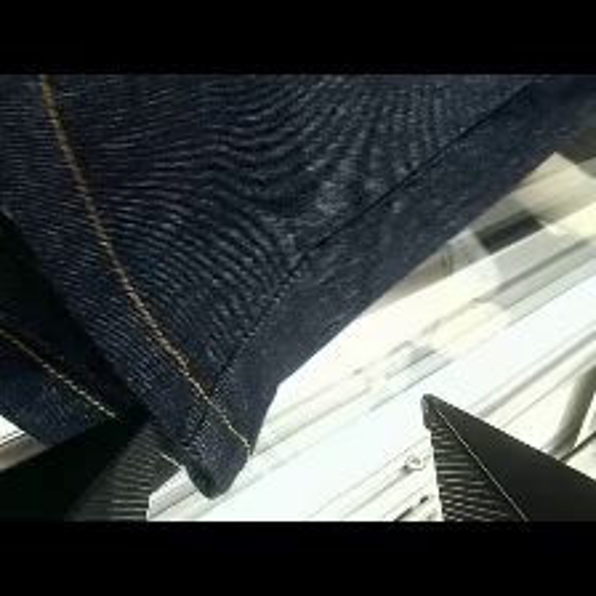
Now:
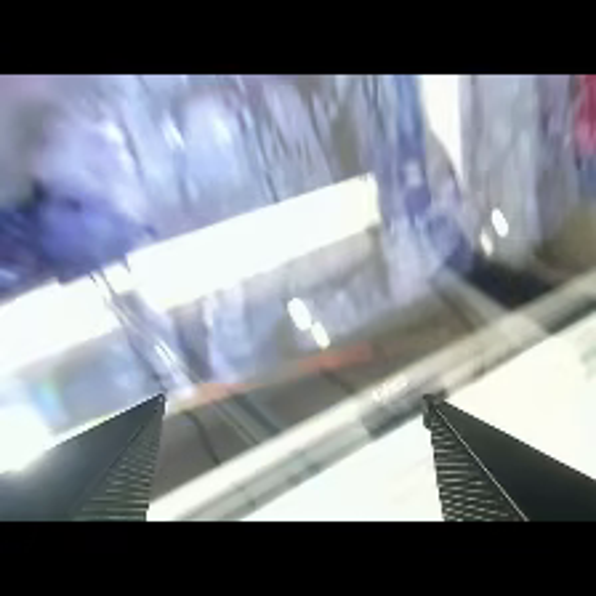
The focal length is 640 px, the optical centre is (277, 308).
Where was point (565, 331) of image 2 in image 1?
[500, 250]
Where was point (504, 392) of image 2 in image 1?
[425, 318]
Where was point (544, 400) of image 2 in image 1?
[464, 329]
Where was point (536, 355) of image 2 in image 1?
[465, 276]
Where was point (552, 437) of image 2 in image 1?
[464, 370]
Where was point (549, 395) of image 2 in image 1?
[471, 323]
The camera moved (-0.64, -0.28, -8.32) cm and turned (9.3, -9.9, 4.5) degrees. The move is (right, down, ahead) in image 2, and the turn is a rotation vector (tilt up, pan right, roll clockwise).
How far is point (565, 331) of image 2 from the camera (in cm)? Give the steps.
Match in image 1: (500, 250)
Lens distortion: small
Corrected for the turn = (500, 250) rotated by (-9.3, 9.9, -4.5) degrees = (631, 331)
Disparity in x = 631 - 565 = 66 px
Pixels from centre = 631 - 277 = 354 px
Depth = (focal length * move right - pixels from centre * move ahead) / disparity = (640 * (-0.64) - 354 * (-8.32)) / 66 = (-409.6 - (-2945.28)) / 66 = 2535.68 / 66 = 38.4 cm
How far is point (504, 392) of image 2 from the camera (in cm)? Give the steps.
Match in image 1: (425, 318)
Lens distortion: small
Corrected for the turn = (425, 318) rotated by (-9.3, 9.9, -4.5) degrees = (556, 410)
Disparity in x = 556 - 504 = 52 px
Pixels from centre = 556 - 277 = 279 px
Depth = (focal length * move right - pixels from centre * move ahead) / disparity = (640 * (-0.64) - 279 * (-8.32)) / 52 = (-409.6 - (-2321.28)) / 52 = 1911.68 / 52 = 36.8 cm
